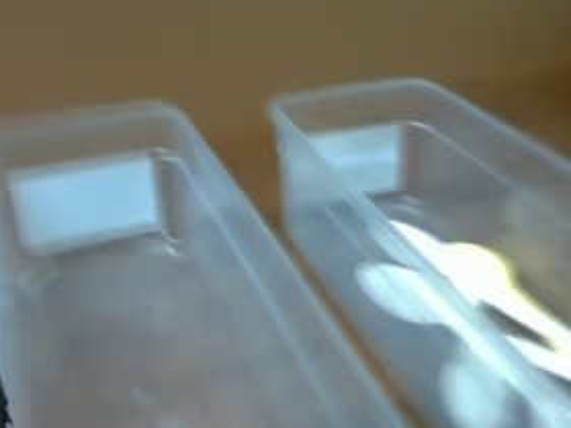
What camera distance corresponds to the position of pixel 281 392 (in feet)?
1.155

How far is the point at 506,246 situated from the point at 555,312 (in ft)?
0.180

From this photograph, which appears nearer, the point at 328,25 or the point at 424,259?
the point at 424,259

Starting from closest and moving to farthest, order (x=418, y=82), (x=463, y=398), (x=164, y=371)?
(x=463, y=398) → (x=164, y=371) → (x=418, y=82)

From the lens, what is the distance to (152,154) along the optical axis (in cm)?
44.6

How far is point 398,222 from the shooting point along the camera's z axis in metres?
0.493

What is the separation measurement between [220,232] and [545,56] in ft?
1.909

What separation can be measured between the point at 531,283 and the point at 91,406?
0.275 meters

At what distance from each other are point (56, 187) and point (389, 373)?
0.785ft

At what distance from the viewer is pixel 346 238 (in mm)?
399

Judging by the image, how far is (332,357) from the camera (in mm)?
242

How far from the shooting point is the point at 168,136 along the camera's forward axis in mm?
437

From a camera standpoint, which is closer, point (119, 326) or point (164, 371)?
point (164, 371)

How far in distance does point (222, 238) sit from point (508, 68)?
0.538m

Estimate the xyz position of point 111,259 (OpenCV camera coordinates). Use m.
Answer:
(-0.114, 0.029, 0.452)

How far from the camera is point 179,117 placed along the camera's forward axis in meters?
0.423

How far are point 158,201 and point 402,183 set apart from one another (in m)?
0.185

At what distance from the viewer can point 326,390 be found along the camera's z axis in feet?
0.834

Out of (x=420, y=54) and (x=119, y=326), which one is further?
(x=420, y=54)

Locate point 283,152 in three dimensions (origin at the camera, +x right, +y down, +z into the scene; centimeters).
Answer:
(-0.1, -4.2, 45.1)

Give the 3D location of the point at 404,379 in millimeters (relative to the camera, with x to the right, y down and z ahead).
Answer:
(64, 88, 358)

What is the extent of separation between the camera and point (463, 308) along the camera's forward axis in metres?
0.276

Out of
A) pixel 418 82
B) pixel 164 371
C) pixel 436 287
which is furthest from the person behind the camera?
pixel 418 82
